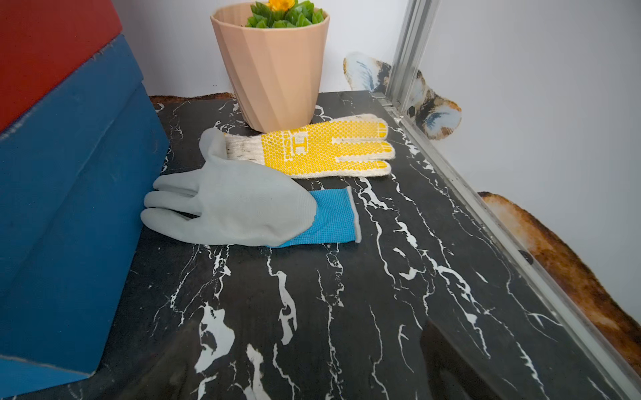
With respect to the gripper tips, the lateral displacement of the yellow knit glove located at (339, 147) is 1.3 in to the right.
Moving straight along its axis, the tool tip reaches the level of the yellow knit glove located at (339, 147) after 8.8 in.
Getting the TCP in line with the green plant takes 0.7 in to the left and 5.9 in up.
To be level with the green plant, the gripper must still advance 9.7 in.
The planar move that aligns the end effector with the blue shoebox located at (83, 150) is 6.3 in to the left and 1.9 in up.
The remaining forward travel before the fingers are even with the grey glove located at (252, 207) is 4.8 in.
The approach depth from the fingertips to the blue shoebox is about 3.6 in.
